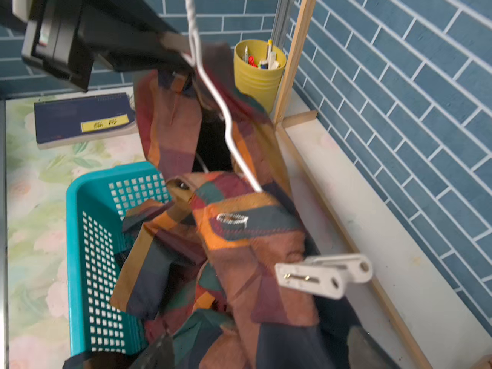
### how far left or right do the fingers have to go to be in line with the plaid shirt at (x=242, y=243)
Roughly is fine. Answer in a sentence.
The left-right offset of the plaid shirt at (x=242, y=243) with respect to the end effector is 1 centimeter to the left.

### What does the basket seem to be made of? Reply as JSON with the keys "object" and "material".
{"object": "basket", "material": "plastic"}

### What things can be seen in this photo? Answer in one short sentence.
There is a patchwork-coloured garment, a teal basket, a yellow cup holding pens, a dark notebook, a white cable and part of a black gripper.

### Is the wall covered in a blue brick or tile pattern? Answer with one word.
Yes

